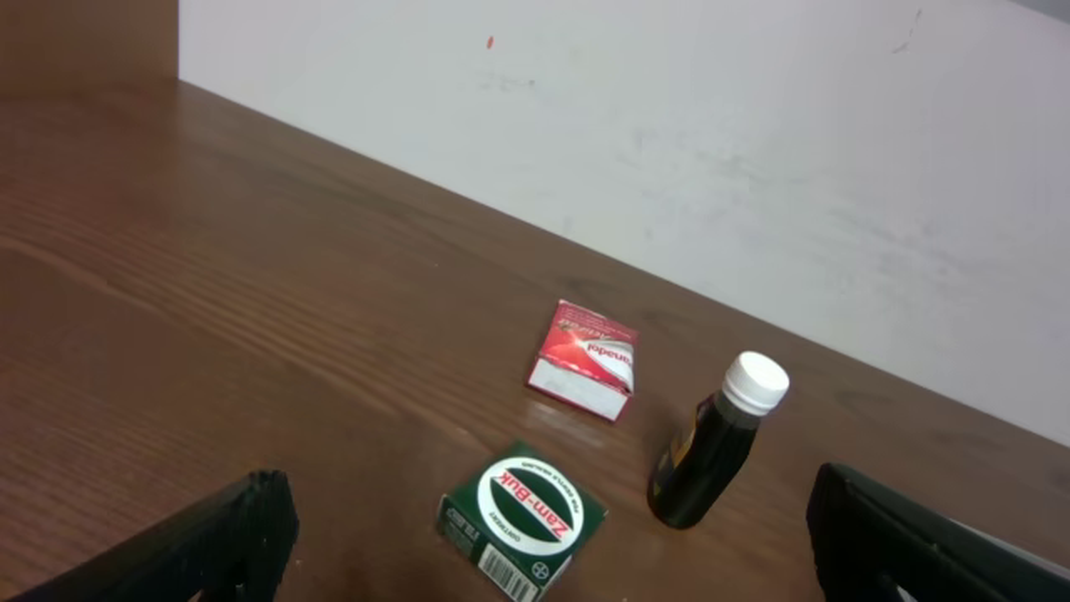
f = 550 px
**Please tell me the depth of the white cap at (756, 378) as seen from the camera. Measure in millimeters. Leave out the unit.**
277

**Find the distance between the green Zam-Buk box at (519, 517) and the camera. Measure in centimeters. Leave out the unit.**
25.8

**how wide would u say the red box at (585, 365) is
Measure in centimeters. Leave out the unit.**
6.5

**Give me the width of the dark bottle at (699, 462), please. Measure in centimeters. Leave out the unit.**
3.3

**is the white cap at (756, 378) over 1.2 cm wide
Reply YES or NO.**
YES

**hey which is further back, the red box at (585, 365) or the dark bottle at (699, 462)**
red box

